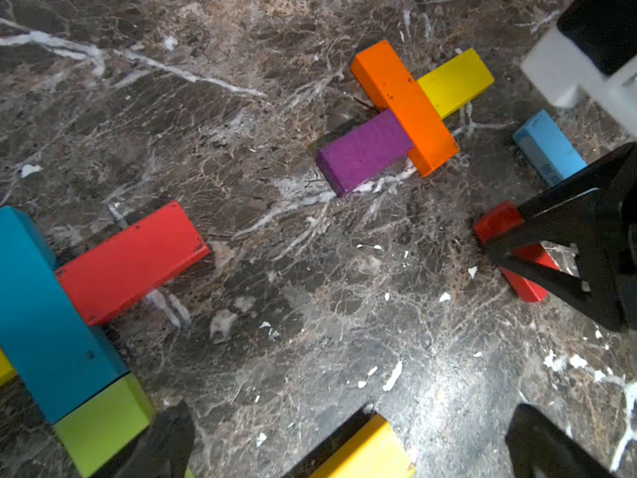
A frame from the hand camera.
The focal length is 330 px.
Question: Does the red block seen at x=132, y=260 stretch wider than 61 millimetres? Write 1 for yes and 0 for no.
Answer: 0

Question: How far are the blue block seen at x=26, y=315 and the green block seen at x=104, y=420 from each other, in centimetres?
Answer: 5.4 centimetres

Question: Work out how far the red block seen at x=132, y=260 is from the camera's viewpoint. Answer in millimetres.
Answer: 158 millimetres

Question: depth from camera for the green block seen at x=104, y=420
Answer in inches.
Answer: 5.6 inches

